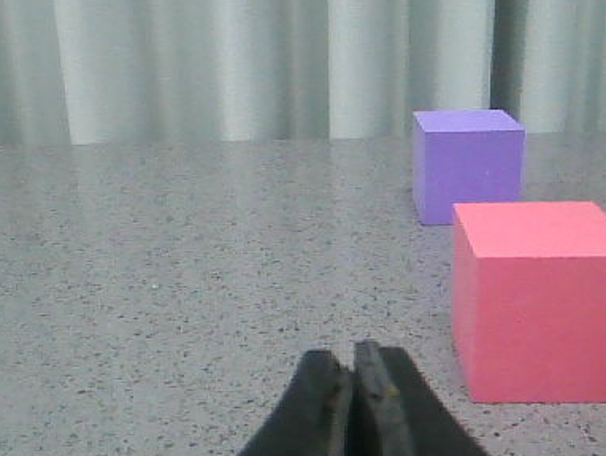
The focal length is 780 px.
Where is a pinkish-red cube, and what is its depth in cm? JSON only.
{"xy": [544, 274], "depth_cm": 27.7}
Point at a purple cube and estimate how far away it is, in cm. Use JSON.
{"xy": [467, 151], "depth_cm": 46.6}
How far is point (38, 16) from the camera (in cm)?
66.3
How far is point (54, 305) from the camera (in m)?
0.381
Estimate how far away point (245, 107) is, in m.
0.686
